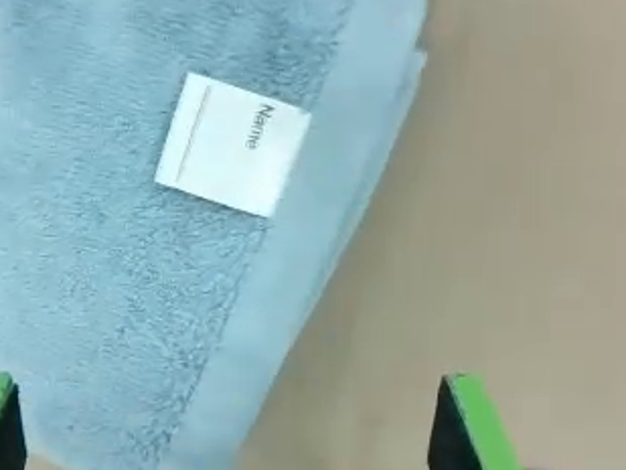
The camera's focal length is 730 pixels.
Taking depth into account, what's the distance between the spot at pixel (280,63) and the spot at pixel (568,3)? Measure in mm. 82
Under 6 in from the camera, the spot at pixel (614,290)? No
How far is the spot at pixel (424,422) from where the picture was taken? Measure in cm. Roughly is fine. 23
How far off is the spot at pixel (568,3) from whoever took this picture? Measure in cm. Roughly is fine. 19
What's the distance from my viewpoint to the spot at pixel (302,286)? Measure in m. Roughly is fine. 0.21
